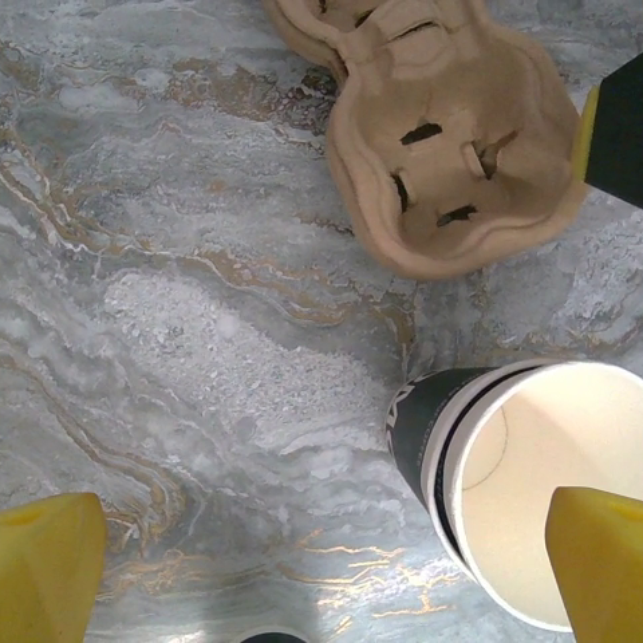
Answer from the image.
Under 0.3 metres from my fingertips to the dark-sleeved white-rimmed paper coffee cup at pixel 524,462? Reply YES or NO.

YES.

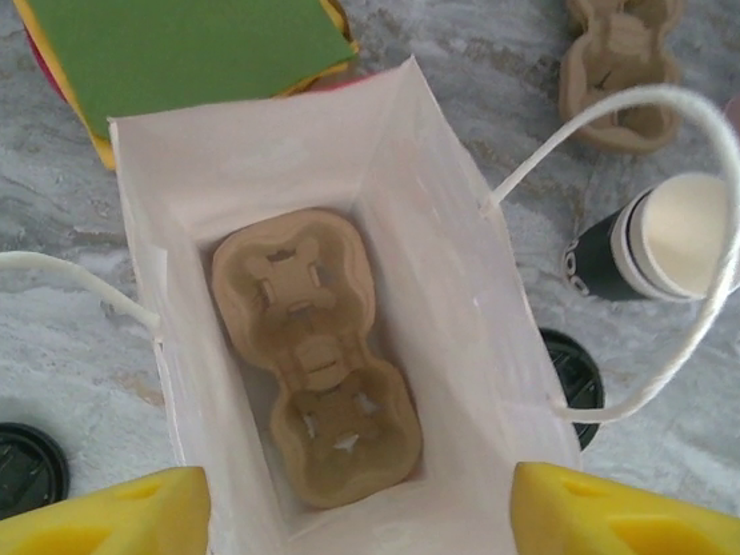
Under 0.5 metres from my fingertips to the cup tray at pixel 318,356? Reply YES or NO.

YES.

